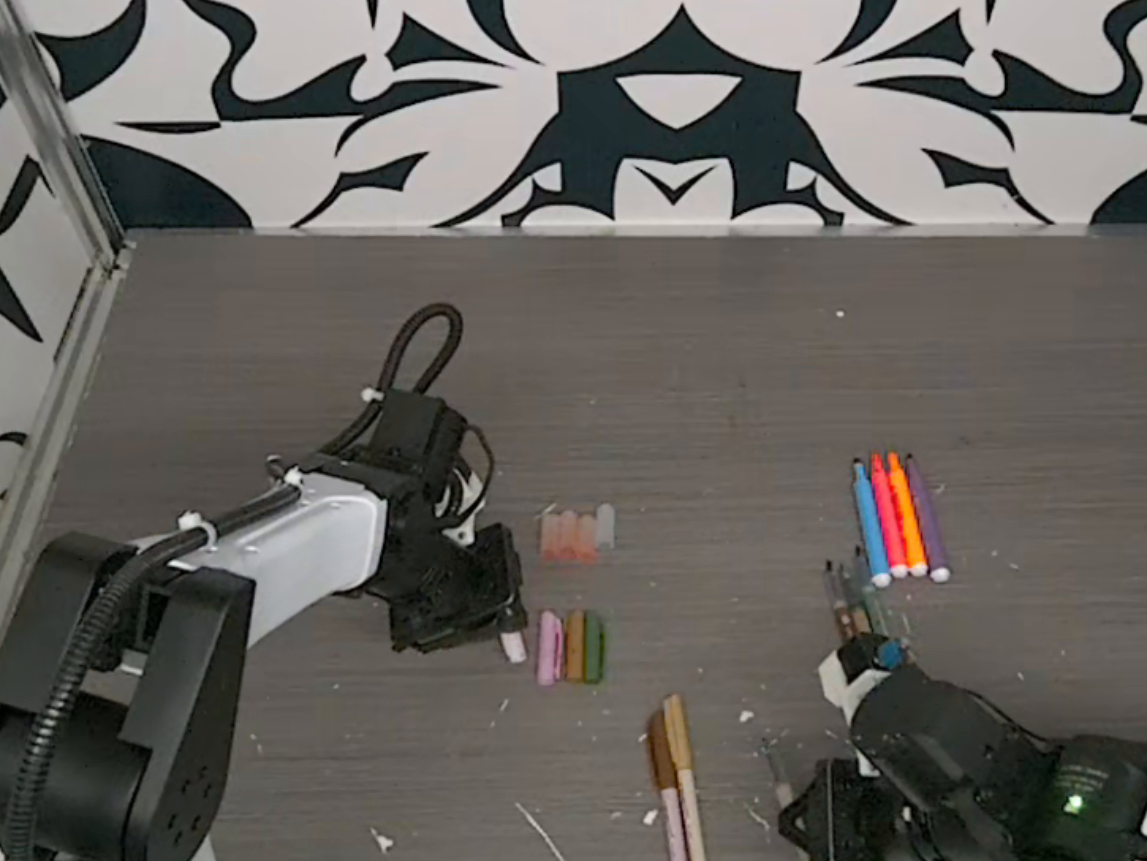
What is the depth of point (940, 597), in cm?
97.7
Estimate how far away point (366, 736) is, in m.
0.90
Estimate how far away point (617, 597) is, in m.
0.97
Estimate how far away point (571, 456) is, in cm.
105.6
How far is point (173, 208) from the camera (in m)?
1.25
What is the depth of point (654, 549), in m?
1.00
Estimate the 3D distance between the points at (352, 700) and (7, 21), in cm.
65.9
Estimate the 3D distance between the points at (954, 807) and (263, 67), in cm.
87.6
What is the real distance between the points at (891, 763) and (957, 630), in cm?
34.1
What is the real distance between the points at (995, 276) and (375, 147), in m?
0.65
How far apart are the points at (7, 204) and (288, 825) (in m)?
0.63
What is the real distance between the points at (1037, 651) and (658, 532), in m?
0.32
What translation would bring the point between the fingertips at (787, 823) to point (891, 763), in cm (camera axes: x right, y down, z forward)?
3.3, -9.9, -17.2
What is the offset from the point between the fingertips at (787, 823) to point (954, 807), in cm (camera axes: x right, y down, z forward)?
6.3, -8.1, -18.6
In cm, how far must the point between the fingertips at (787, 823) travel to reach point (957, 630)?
23.6
